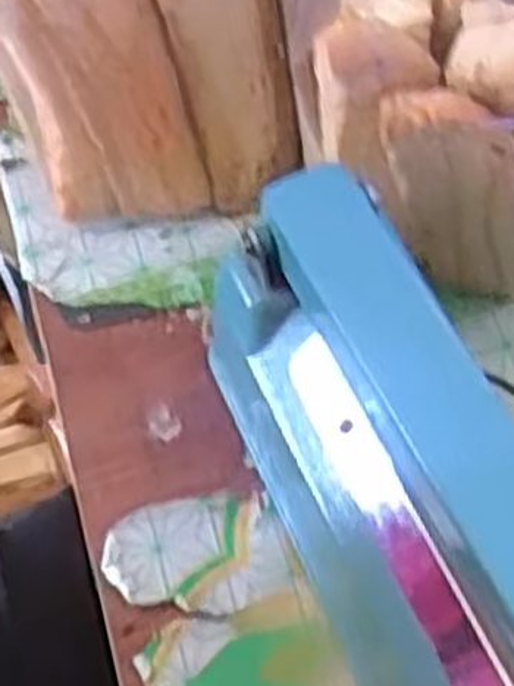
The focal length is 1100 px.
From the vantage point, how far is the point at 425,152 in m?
0.363

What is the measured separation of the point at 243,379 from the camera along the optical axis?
388 millimetres

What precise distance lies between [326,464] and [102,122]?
0.168m

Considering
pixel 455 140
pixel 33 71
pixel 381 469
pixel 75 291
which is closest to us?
pixel 455 140

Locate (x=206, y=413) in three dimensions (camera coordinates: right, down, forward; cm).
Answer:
(-2.0, 2.8, 44.4)

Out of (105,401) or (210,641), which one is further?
(105,401)

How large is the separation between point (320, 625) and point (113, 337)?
14.9 centimetres

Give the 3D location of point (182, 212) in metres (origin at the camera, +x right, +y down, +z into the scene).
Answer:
(-0.032, -0.058, 0.488)

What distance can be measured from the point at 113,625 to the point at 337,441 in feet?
0.347

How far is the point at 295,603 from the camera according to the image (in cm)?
40.3

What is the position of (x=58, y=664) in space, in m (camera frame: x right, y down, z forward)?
(-0.084, 0.137, 0.486)

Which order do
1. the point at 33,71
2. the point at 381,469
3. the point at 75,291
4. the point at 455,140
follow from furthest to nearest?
1. the point at 75,291
2. the point at 33,71
3. the point at 381,469
4. the point at 455,140

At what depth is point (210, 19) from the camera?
15.83 inches

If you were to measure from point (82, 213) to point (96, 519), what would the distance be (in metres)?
0.136

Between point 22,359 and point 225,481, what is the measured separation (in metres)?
0.674

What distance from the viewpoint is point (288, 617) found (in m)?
0.403

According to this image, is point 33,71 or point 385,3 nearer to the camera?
point 385,3

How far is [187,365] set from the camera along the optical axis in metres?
0.455

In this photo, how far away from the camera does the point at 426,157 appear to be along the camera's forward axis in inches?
14.39

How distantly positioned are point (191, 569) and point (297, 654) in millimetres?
50

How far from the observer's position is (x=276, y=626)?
0.402 meters

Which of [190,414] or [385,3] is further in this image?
[190,414]

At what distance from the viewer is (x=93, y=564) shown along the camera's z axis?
423 mm
